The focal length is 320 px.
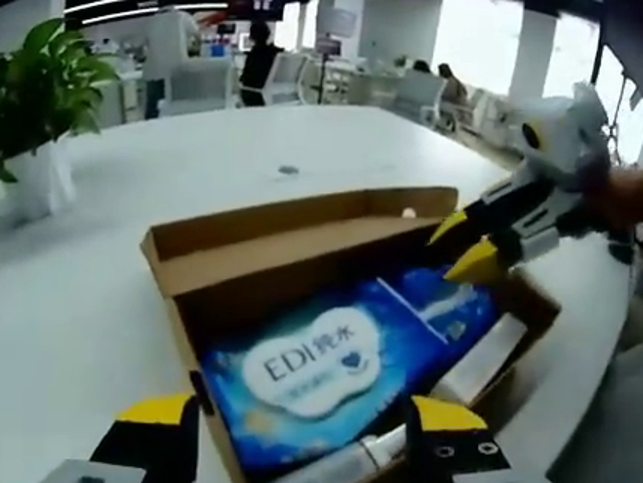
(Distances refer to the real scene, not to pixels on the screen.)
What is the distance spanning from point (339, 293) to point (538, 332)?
19.5 cm

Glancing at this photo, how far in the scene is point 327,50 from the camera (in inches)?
123.59

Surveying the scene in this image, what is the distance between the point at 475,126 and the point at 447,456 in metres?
4.80

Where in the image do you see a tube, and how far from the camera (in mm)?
(331, 474), 160 mm

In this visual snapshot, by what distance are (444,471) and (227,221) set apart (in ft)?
1.10

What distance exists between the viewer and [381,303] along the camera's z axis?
26.9 centimetres

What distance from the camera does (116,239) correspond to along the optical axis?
373 millimetres

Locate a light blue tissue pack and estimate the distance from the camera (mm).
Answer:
(309, 369), 218 mm

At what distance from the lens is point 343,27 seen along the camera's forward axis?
3.04 meters

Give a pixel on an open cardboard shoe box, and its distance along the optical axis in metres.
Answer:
(200, 291), 0.201 metres

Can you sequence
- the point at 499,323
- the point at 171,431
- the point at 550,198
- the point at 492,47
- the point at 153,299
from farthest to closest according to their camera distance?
the point at 492,47 > the point at 153,299 > the point at 499,323 > the point at 550,198 > the point at 171,431

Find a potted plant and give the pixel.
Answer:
(17, 107)

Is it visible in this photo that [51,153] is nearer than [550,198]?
No

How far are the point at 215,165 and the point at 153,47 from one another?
224.6cm

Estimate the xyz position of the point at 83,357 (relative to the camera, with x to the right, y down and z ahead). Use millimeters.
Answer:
(-224, 109, 223)

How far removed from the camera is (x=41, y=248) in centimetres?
33.2

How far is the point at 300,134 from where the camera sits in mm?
818

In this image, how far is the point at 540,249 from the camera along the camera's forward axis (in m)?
0.20

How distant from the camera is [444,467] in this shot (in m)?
0.07

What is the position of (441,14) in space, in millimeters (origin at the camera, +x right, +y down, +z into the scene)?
(2041, -3766, 4004)

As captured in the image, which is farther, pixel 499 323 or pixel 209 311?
pixel 499 323

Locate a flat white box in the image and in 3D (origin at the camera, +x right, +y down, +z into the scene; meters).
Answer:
(484, 362), at (0.125, 0.089, 0.206)

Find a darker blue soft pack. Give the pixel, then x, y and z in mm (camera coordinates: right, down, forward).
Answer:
(444, 302), at (114, 55, 274)
